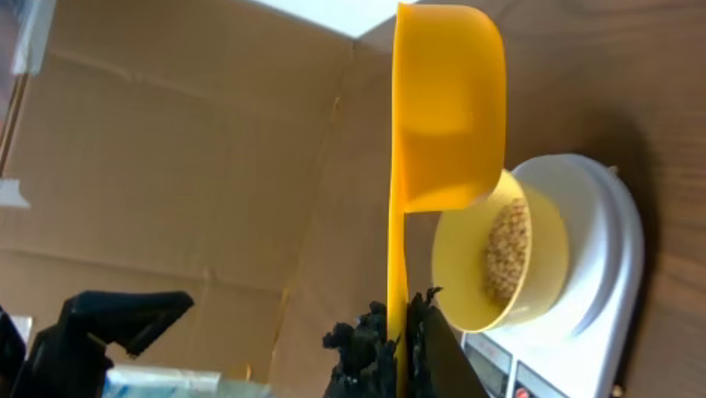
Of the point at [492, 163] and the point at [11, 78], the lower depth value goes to the point at [492, 163].
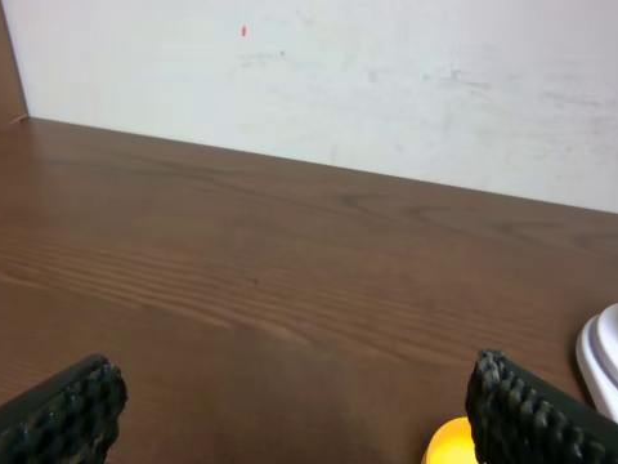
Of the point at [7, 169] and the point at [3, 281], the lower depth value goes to the point at [3, 281].
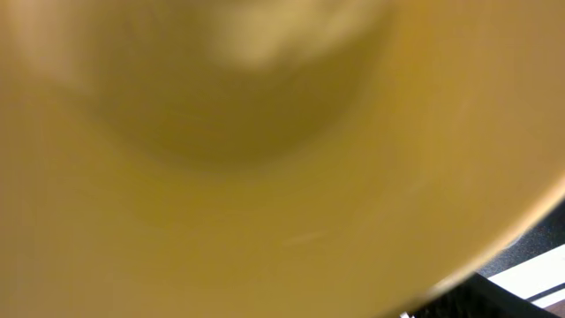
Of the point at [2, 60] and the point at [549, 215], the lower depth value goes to the point at [2, 60].
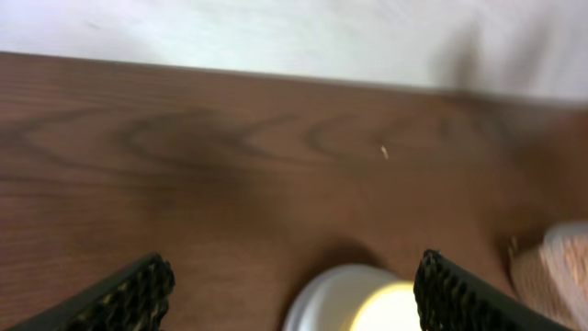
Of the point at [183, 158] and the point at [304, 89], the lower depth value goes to the point at [183, 158].
